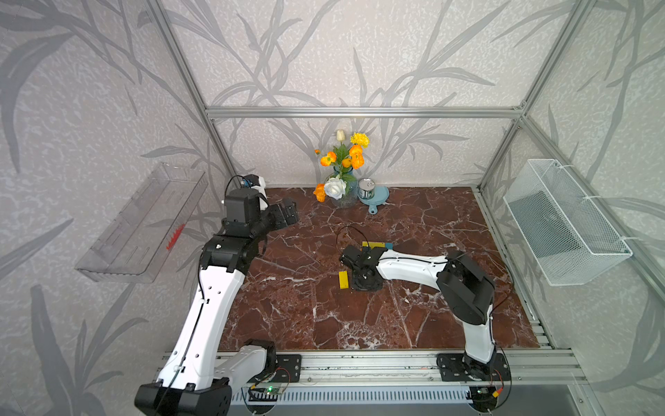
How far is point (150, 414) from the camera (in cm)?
36.6
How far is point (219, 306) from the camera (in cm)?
42.3
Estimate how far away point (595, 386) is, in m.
0.72
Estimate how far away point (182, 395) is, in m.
0.36
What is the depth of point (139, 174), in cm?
69.0
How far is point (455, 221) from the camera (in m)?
1.10
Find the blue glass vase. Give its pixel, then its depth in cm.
(342, 173), 101.6 cm
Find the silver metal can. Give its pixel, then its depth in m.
(366, 184), 1.163 m
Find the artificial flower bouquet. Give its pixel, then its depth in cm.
(349, 154), 78.6 cm
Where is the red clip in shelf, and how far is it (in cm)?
(176, 235), 66.8 cm
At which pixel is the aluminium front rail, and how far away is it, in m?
(555, 368), 0.764 m
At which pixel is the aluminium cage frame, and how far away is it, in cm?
(215, 113), 95.1 cm
